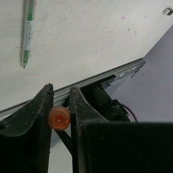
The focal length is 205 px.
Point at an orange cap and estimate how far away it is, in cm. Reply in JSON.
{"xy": [59, 118], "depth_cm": 12.0}
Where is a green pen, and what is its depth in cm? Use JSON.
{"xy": [29, 23], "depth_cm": 22.4}
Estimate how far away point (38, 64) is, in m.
0.32
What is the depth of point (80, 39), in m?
0.34
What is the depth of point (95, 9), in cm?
30.0
